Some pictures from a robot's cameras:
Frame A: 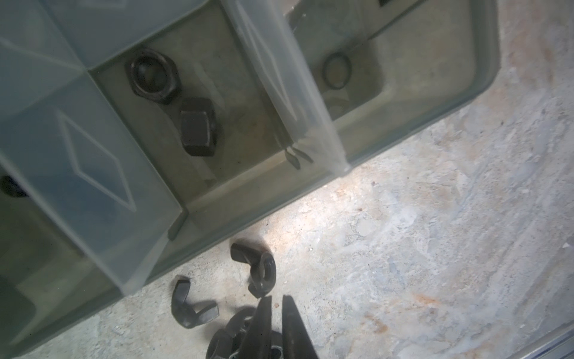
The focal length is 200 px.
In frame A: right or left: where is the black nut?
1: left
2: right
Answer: 1
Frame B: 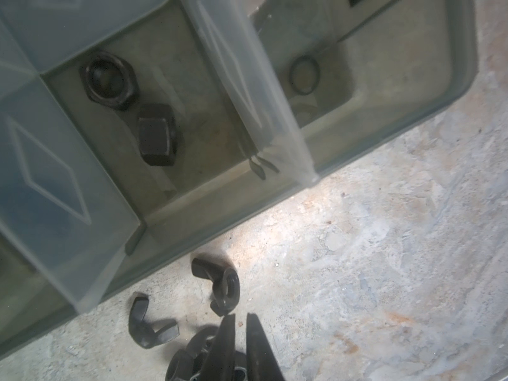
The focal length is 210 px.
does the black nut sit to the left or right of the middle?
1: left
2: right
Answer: 1
